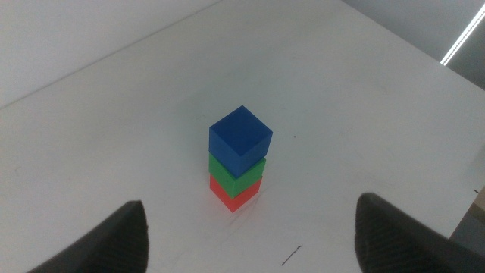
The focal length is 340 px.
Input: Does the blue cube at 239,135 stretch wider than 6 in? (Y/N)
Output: N.
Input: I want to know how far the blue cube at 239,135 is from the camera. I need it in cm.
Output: 35.6 cm.
